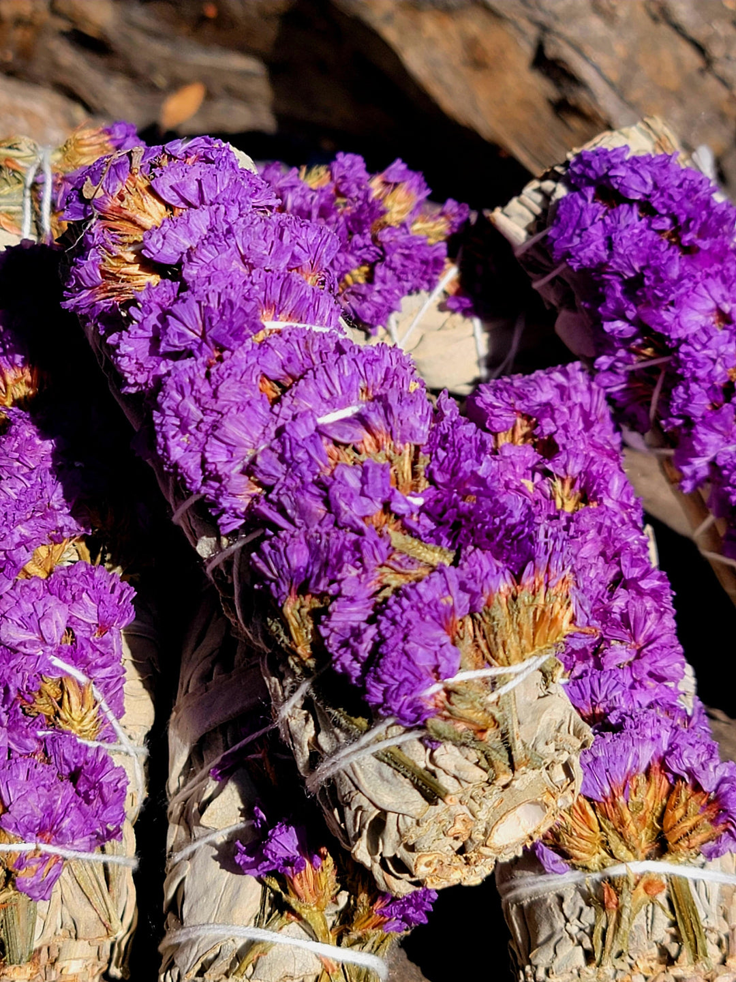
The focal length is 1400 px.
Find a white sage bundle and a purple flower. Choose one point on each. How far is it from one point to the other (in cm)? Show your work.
White sage bundle: pixel (336, 528), depth ≈ 16.1 cm
Purple flower: pixel (276, 850), depth ≈ 17.9 cm
Difference in the image plane ≈ 4.2 cm
Depth difference = 17.9 - 16.1 = 1.8 cm
Straight-line distance = sqrt(difference in the image plane^2 + depth difference^2) = sqrt(4.2^2 + 1.8^2) = 4.6 cm
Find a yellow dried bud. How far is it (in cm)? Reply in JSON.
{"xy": [67, 706], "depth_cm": 18.7}
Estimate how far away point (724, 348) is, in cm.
20.3
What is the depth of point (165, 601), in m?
0.217
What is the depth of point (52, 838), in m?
0.180
